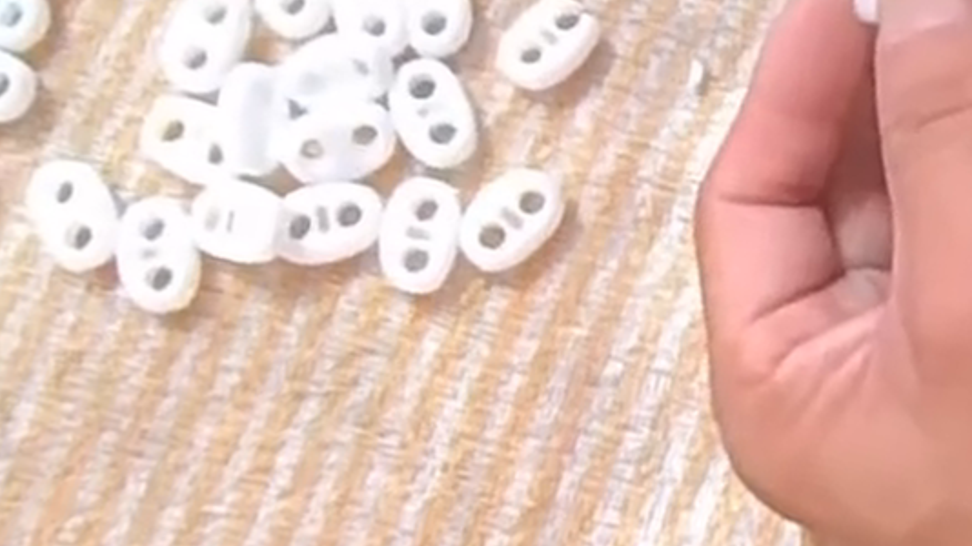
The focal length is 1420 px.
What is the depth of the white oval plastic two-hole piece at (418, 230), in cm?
27.7
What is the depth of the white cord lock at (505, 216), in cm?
28.1
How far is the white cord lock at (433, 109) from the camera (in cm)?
28.2
